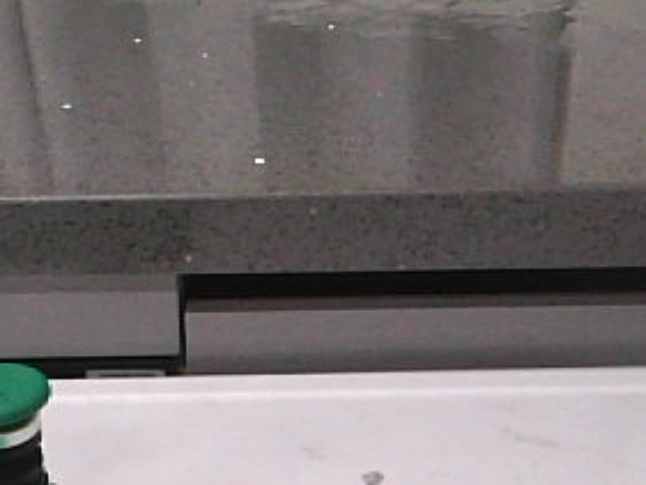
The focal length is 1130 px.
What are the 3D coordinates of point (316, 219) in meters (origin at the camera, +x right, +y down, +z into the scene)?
(-0.003, -0.011, 0.520)

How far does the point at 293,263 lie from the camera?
0.528 meters

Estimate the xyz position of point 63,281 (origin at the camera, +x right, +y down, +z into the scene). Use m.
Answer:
(-0.125, 0.019, 0.538)

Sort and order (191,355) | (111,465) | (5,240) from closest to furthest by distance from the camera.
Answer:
(111,465)
(5,240)
(191,355)

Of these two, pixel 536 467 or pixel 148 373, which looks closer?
pixel 536 467

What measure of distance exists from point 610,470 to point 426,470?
0.077m

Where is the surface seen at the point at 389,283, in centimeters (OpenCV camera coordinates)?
(3.3, 2.1, 56.7)

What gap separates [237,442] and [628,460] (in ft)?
0.551

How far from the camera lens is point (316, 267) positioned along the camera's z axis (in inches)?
20.84

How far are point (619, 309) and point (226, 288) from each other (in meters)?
0.193

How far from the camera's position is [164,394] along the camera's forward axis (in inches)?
21.31

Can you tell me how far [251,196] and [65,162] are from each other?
0.109 m

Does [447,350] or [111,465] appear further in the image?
[447,350]

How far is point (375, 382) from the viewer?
55.1 centimetres

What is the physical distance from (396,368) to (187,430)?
0.119 metres

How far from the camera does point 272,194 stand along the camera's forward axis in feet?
1.696

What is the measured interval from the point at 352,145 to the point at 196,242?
0.109 metres

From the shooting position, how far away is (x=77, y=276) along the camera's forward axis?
53.0 cm

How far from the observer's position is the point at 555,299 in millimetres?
564

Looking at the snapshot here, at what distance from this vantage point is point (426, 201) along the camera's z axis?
20.47 inches

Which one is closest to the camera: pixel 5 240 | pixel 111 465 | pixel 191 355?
pixel 111 465

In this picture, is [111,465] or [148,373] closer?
[111,465]

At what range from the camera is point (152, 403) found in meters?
0.532
